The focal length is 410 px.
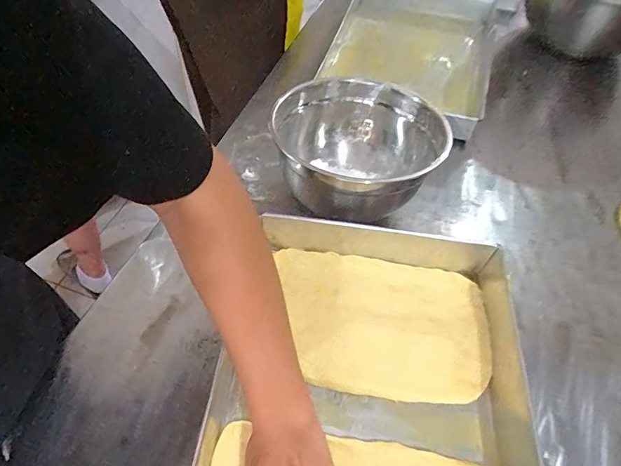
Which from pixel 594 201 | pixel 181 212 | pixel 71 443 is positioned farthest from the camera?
pixel 594 201

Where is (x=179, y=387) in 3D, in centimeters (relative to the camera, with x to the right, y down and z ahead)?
(-13.3, 15.5, 40.9)

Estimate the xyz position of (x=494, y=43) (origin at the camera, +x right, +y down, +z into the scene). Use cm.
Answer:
(35.7, -36.9, 83.2)

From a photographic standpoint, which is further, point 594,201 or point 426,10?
point 426,10

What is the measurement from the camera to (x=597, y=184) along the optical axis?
0.63m

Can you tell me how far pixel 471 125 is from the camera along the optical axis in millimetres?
631

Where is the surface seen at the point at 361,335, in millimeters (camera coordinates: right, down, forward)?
(51, 106, 431)

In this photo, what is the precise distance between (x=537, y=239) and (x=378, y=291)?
257 millimetres

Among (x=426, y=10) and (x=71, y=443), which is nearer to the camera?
(x=71, y=443)

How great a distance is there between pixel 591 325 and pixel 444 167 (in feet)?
0.91

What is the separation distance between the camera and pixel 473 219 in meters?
0.58

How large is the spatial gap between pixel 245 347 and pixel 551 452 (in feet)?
1.01

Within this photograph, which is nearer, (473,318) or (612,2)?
(473,318)

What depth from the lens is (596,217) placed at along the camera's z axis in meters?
0.60

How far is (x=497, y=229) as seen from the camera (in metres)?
0.57

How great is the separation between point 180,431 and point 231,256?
215mm

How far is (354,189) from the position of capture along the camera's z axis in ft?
1.50

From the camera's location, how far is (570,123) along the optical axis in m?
0.74

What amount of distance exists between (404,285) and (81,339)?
1.173ft

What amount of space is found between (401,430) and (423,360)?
0.07 metres

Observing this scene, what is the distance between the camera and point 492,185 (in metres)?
0.63

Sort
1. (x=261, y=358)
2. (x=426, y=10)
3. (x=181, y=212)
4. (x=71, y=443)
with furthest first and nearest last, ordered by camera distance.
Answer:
(x=426, y=10), (x=71, y=443), (x=261, y=358), (x=181, y=212)

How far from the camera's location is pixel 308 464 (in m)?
0.32
